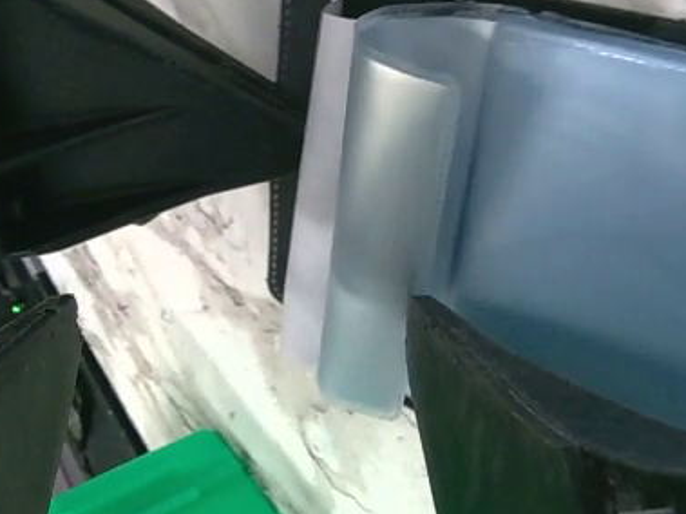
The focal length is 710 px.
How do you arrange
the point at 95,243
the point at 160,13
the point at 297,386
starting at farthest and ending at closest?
the point at 95,243 > the point at 297,386 > the point at 160,13

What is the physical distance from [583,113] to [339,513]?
0.174 metres

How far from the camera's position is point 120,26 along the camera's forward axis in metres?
0.143

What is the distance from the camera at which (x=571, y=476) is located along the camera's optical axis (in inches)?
2.75

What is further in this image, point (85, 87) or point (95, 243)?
point (95, 243)

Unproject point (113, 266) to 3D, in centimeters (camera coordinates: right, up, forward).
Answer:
(-12.0, -0.5, 36.2)

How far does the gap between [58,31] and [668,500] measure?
0.137m

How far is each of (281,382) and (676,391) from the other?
0.502ft

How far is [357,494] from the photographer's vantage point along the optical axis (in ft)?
0.762

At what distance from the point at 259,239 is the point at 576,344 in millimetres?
129

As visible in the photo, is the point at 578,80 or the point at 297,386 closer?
the point at 578,80

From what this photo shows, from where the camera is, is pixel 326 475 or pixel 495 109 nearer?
pixel 495 109

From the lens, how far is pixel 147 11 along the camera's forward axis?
0.516 feet

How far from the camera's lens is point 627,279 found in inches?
4.71

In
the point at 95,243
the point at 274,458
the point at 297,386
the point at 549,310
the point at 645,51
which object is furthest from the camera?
the point at 95,243

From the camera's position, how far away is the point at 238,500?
27.9cm

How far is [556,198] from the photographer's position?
12.4 cm

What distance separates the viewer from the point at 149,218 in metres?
0.172

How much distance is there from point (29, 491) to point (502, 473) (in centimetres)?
7.4

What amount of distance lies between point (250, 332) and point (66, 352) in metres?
0.128

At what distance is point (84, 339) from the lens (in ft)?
1.497

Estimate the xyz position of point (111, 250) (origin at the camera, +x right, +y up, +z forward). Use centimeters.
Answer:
(-12.0, 0.3, 35.7)

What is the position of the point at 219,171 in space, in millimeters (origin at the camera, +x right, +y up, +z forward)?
(-30, 21, 172)
